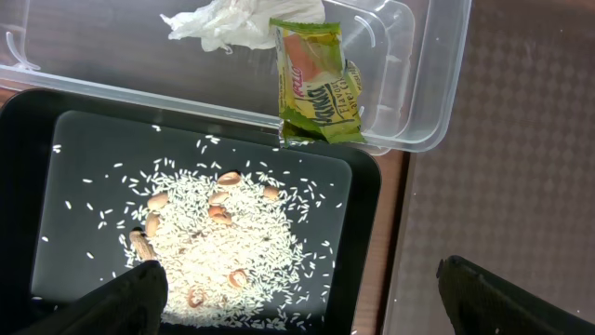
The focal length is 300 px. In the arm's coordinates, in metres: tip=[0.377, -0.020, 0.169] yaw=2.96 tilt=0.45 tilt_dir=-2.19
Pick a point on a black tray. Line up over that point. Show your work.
Black tray: at (42, 177)
Going straight down, the gripper lands at: (258, 196)
Error right in the picture ≈ -0.168 m
Error up in the picture ≈ 0.019 m
Picture right, in the arm's axes = (cos(yaw), sin(yaw)) = (cos(2.96), sin(2.96)) = (-0.984, 0.181)
Picture up, in the arm's axes = (-sin(yaw), cos(yaw)) = (-0.181, -0.984)
Move = error right · picture right + error up · picture up = -0.168 · (-0.984, 0.181) + 0.019 · (-0.181, -0.984) = (0.162, -0.049) m
Target = tip + move = (0.377, -0.020) + (0.162, -0.049) = (0.539, -0.069) m
Length of the move = √(0.162² + (-0.049)²) = 0.169 m
Lined up to begin with (within 0.02 m)? 0.169 ≥ 0.02, so no
